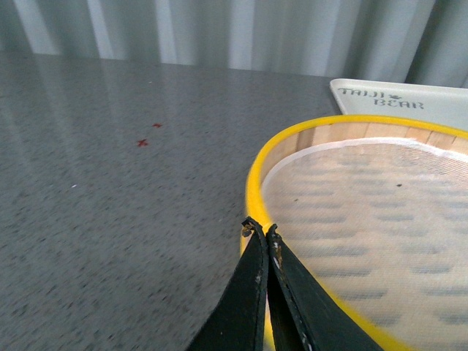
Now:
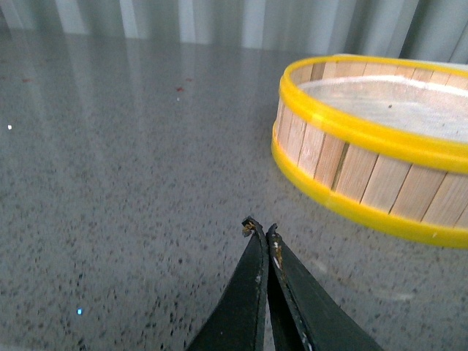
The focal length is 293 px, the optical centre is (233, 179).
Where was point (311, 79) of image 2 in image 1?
[296, 148]
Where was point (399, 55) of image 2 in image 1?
[406, 76]
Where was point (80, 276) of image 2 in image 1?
out of view
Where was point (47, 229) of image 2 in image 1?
out of view
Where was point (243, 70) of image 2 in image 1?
[225, 104]
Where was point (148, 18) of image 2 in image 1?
[124, 37]
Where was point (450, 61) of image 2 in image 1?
[463, 83]
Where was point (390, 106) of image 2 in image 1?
[399, 185]
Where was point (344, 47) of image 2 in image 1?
[343, 68]
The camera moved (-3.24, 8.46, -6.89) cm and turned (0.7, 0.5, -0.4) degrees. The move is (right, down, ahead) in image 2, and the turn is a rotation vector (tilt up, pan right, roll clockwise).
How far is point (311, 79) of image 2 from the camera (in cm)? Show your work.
Match in image 1: (296, 148)
Lens distortion: small
Without the rotation = (296, 148) rotated by (-0.7, -0.5, 0.4) degrees = (293, 152)
Disparity in y = 152 - 79 = 73 px
Pixels from centre = 152 - 179 = -27 px
Depth = (focal length · move down - pixels from centre · move ahead) / disparity = (293 · 8.46 - (-27) · (-6.89)) / 73 = (2478.78 - 186.03) / 73 = 2292.75 / 73 = 31.4 cm
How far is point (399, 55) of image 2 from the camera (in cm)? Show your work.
Match in image 1: (406, 76)
Lens distortion: small
Without the rotation = (406, 76) rotated by (-0.7, -0.5, 0.4) degrees = (403, 82)
Disparity in y = 82 - 55 = 27 px
Pixels from centre = 82 - 179 = -97 px
Depth = (focal length · move down - pixels from centre · move ahead) / disparity = (293 · 8.46 - (-97) · (-6.89)) / 27 = (2478.78 - 668.33) / 27 = 1810.45 / 27 = 67.1 cm
